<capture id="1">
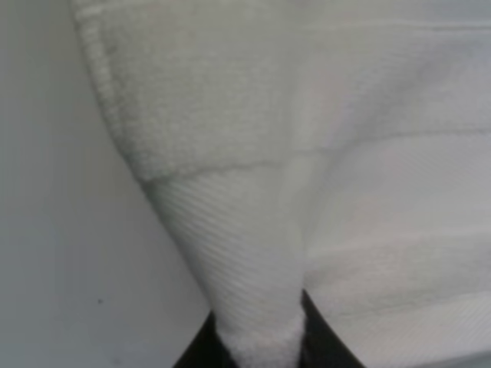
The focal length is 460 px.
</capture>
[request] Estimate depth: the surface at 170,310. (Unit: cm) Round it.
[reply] 18 centimetres.
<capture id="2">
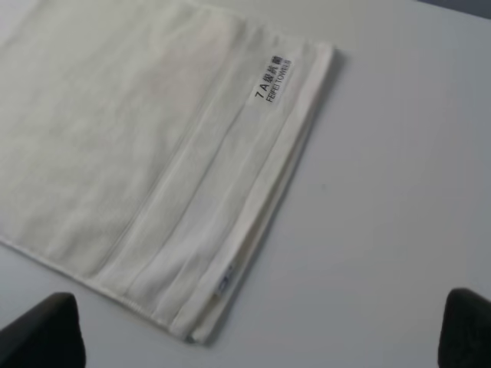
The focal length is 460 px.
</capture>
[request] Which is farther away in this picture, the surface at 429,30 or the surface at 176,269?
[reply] The surface at 429,30.
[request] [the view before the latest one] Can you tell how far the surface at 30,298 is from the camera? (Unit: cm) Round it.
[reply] 18 centimetres.
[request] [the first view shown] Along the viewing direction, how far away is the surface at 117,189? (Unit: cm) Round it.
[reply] 17 centimetres.
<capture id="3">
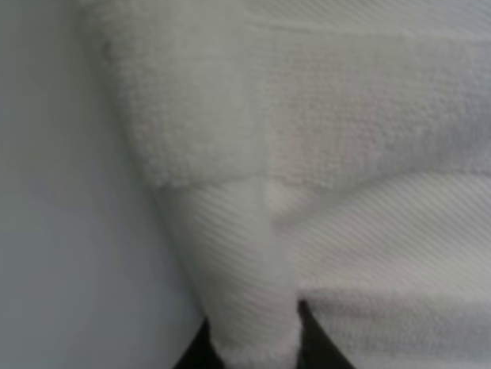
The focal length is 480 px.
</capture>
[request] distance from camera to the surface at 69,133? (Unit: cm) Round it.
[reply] 10 centimetres.
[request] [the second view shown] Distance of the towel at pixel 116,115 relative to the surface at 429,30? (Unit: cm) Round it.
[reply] 35 centimetres.
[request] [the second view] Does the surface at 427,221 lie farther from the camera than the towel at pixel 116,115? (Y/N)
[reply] N.
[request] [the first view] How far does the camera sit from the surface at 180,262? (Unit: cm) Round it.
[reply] 18 centimetres.
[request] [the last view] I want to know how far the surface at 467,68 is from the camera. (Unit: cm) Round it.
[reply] 9 centimetres.
